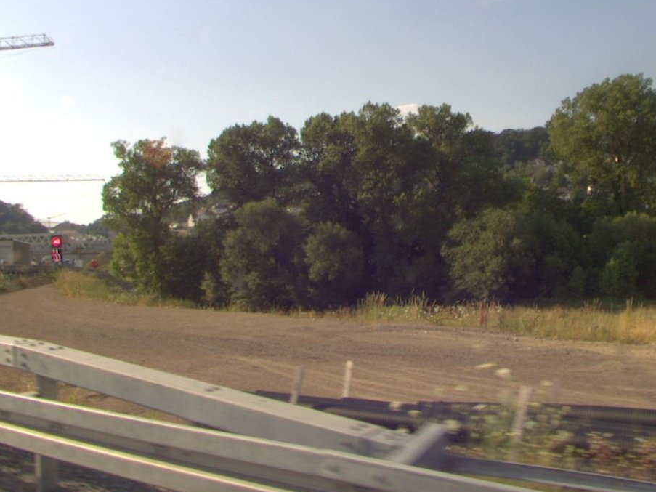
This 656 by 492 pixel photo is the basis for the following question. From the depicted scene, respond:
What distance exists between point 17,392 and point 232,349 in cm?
630

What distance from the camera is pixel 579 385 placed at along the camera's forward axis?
12.3 meters

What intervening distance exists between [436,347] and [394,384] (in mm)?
4626

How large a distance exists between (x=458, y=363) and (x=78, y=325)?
11.4m

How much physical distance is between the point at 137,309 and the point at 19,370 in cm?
2242

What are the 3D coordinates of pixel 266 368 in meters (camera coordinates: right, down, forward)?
(-1.15, 2.20, 13.44)

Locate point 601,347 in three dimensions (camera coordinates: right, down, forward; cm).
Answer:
(675, 240, 1750)

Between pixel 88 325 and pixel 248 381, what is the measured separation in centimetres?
995

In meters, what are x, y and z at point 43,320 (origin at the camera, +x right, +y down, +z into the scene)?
(-8.74, 2.20, 21.98)

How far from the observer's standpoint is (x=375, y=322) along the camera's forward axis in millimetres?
23038

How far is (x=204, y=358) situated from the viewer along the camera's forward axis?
47.8 ft

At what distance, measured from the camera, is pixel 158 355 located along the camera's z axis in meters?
15.0

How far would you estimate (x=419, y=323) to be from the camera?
23.9 metres

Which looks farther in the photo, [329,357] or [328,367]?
[329,357]

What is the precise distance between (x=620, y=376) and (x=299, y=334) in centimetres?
850

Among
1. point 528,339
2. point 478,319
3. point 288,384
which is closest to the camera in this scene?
point 288,384

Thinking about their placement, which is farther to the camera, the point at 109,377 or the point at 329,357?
the point at 329,357

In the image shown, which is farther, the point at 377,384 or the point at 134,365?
the point at 134,365

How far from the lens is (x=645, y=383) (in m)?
12.3

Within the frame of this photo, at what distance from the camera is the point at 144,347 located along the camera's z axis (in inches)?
635

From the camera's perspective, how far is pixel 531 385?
12252mm

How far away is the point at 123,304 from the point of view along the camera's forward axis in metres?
28.5

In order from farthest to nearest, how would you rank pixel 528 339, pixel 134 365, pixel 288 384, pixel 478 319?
pixel 478 319 → pixel 528 339 → pixel 134 365 → pixel 288 384
